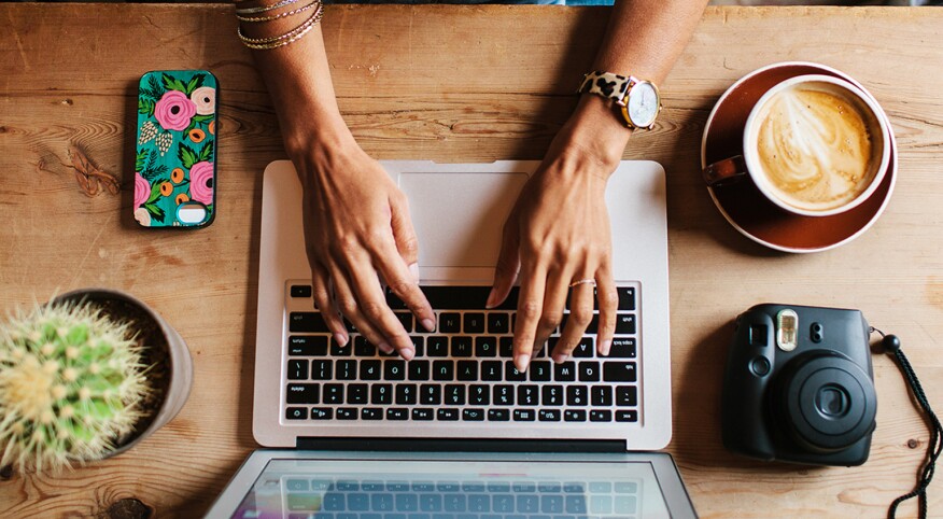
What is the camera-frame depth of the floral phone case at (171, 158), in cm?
72.2
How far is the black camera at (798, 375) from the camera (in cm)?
64.4
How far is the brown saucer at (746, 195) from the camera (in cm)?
68.2
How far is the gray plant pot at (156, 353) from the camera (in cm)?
53.8
